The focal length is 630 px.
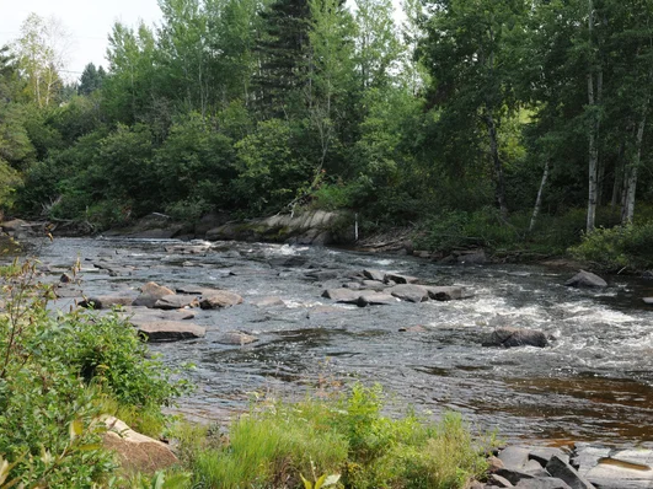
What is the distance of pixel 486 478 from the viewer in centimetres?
550

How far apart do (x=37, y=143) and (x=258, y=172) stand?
3117 cm

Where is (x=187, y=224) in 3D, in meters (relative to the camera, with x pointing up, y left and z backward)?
(1.28, 8.77, -40.07)

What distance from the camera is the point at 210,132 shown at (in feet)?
154

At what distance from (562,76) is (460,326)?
1452 cm

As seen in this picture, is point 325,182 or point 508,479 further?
point 325,182

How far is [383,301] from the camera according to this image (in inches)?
640

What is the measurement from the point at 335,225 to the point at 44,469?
103ft

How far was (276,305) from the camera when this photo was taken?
15803 mm

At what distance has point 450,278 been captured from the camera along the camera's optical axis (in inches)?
834

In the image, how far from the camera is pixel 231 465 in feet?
14.9

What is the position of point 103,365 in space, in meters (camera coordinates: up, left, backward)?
(-1.09, 1.99, -5.69)

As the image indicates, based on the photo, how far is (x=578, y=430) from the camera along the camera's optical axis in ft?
24.3

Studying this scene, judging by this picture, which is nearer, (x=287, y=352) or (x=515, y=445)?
(x=515, y=445)

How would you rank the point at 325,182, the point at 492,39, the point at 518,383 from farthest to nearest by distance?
the point at 325,182
the point at 492,39
the point at 518,383

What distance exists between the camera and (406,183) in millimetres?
34642

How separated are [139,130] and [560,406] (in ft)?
158

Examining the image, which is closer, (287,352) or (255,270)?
(287,352)

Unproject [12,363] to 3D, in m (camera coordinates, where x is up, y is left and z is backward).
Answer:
(-0.81, 2.13, -4.33)

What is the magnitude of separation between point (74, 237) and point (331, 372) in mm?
34059

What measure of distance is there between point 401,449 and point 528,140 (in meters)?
22.5

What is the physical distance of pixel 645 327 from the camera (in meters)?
12.9

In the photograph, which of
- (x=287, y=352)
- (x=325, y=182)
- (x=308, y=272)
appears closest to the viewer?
(x=287, y=352)
